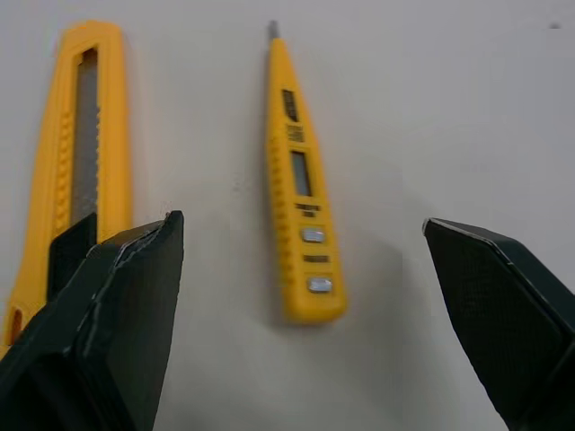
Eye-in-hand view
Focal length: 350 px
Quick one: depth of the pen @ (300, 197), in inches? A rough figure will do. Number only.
4
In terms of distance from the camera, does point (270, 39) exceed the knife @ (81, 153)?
Yes.
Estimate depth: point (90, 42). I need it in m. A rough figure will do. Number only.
0.15
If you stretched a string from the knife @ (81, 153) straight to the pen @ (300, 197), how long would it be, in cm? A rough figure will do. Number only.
8
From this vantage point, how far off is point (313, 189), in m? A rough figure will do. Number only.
0.11
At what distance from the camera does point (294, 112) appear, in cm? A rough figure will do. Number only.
13
